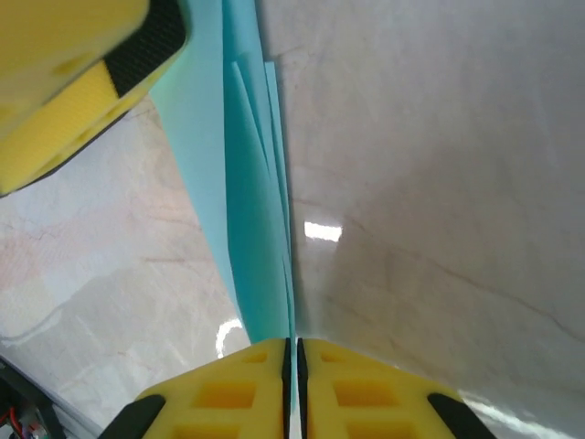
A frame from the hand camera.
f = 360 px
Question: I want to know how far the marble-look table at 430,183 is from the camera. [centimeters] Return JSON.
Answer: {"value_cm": 6.9}

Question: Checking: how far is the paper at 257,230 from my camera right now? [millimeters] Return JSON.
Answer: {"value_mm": 95}

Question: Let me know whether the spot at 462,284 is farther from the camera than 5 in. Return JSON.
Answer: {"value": false}

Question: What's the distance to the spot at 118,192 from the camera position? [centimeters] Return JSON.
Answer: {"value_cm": 12.8}

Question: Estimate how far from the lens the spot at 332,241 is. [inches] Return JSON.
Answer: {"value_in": 3.4}

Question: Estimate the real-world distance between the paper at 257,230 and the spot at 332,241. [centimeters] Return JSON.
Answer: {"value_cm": 2.1}

